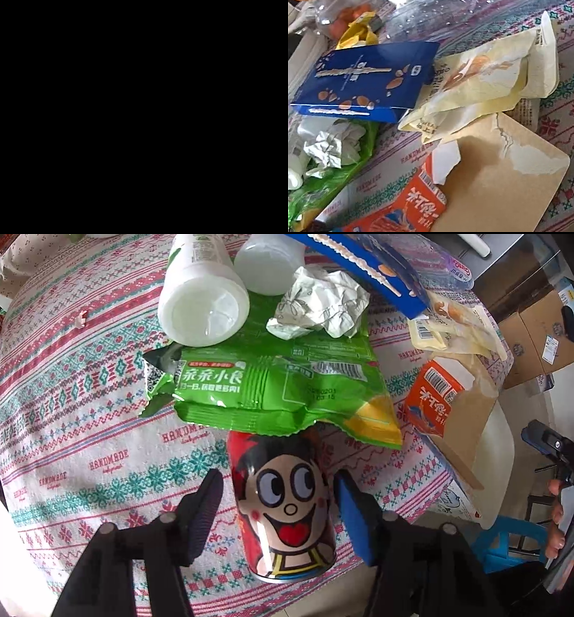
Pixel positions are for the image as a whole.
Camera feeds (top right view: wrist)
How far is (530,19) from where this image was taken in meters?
0.263

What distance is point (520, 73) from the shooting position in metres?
0.191

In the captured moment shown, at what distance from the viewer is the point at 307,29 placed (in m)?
0.532

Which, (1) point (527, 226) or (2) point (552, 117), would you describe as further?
(2) point (552, 117)

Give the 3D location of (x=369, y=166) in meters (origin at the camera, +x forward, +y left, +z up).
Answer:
(0.297, 0.071, -0.054)

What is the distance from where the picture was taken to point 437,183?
22.1 cm

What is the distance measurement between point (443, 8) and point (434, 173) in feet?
0.595

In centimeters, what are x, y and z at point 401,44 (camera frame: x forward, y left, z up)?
(30.5, 3.7, 8.4)

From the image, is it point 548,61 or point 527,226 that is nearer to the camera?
point 527,226

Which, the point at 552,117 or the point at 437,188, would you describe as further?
the point at 437,188

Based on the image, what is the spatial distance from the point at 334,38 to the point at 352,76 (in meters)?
0.292

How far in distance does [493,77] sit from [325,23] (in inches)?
16.82

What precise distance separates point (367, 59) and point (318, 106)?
0.253 ft

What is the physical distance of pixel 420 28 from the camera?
31.1cm

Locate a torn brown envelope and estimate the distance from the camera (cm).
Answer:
(478, 215), 19.1 cm

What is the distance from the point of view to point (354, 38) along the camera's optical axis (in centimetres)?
39.3

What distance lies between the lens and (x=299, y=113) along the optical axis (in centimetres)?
31.4

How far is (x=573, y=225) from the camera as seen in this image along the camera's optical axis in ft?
0.577
